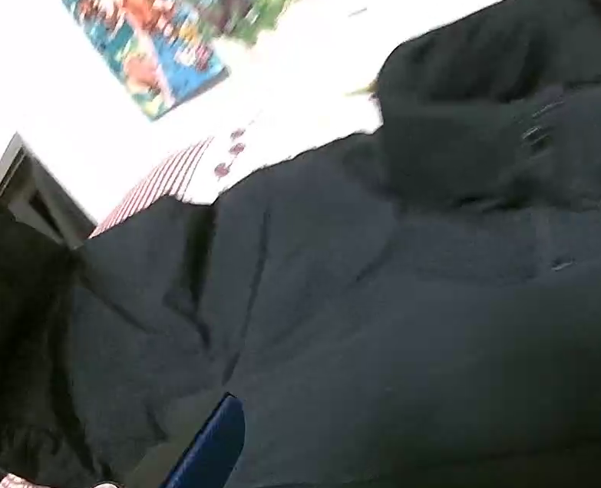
Q1. How far from the camera would you say pixel x=438, y=159 is? Tell me briefly.
A1. Approximately 10 inches.

Q2. Depth estimate for pixel x=323, y=466, please. Tell me briefly.
A2. Approximately 8 inches.

Q3. From the viewpoint of this shot, is pixel x=222, y=114 under 50 inches away? Reply YES or NO.
A3. YES

Q4. Which is further into the scene, pixel x=460, y=419 or pixel x=578, y=143? Tell me briefly.
A4. Farther: pixel x=578, y=143

